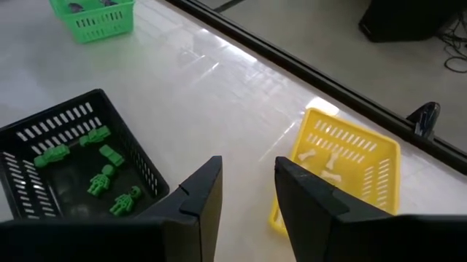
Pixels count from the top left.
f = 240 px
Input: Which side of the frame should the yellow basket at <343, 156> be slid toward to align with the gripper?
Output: left
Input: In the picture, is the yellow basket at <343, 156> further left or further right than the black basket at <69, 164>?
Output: right
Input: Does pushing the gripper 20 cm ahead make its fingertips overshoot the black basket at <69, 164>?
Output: Yes.
